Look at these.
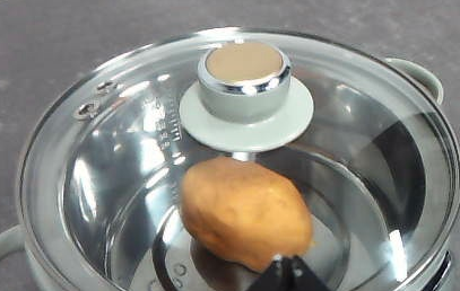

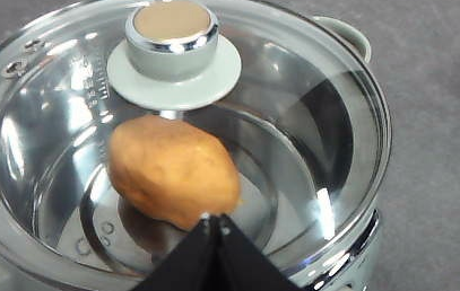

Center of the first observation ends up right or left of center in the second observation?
Left.
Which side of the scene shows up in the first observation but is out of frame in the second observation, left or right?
Left.
